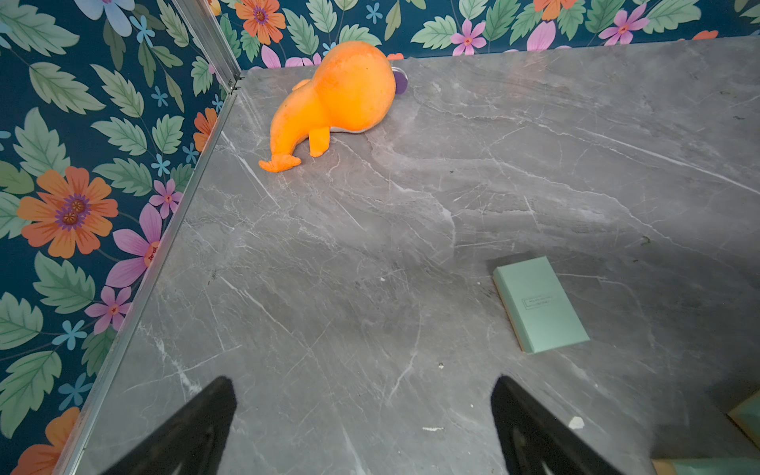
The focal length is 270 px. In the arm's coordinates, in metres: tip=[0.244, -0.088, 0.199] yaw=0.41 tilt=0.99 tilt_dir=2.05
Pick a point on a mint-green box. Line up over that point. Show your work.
Mint-green box: at (547, 325)
Going straight down, the gripper lands at: (387, 395)
Gap right in the picture ≈ 0.155 m
Gap up in the picture ≈ 0.054 m
Picture right, in the arm's axes = (cos(yaw), sin(yaw)) = (cos(0.41), sin(0.41)) = (0.917, 0.399)
Picture up, in the arm's axes = (-sin(yaw), cos(yaw)) = (-0.399, 0.917)
Move = gap right · picture right + gap up · picture up = 0.155 · (0.917, 0.399) + 0.054 · (-0.399, 0.917) = (0.121, 0.111) m
Goal = tip + move = (0.244, -0.088) + (0.121, 0.111) = (0.365, 0.023) m
Distance to move = √(0.121² + 0.111²) = 0.164 m
Lined up already (within 0.02 m)? 0.164 ≥ 0.02, so no
